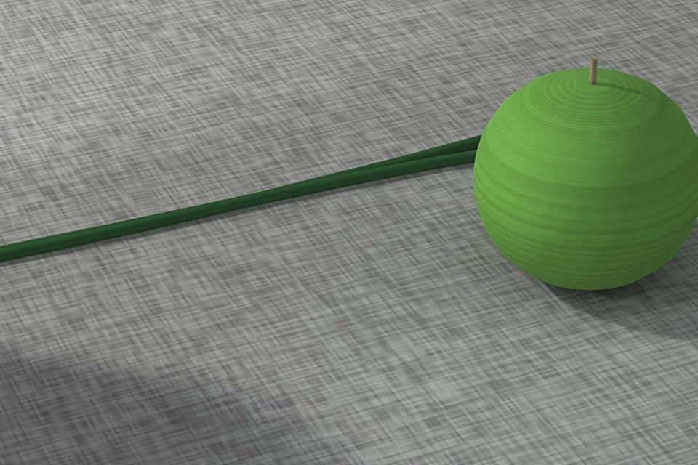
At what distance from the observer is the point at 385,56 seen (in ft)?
3.191

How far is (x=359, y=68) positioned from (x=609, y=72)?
0.195m

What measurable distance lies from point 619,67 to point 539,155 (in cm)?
20.8

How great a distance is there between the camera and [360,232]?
84.3cm

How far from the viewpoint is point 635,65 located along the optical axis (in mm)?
961

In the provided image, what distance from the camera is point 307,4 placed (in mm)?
1020

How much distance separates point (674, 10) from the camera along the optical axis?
100.9 cm

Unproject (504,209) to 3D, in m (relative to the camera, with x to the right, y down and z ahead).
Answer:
(0.055, -0.008, 0.775)

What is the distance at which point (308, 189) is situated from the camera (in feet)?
2.838

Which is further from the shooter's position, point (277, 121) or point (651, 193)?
point (277, 121)

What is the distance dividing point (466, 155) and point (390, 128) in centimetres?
4.4

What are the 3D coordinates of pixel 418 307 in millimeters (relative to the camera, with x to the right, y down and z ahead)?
(25, 27, 796)

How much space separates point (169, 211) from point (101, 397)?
0.117 meters

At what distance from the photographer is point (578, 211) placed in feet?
2.493

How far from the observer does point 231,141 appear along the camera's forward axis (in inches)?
35.71

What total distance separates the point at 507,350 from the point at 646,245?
60 mm

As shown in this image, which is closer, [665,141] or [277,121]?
[665,141]

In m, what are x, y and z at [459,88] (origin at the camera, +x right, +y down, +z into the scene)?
(0.047, -0.062, 0.945)

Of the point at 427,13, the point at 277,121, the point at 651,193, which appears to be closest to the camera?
the point at 651,193

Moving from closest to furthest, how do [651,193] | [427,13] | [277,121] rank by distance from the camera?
[651,193] < [277,121] < [427,13]

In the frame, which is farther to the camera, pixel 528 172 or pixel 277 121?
pixel 277 121

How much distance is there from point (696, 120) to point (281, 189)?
181 millimetres

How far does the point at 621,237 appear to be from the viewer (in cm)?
76.4
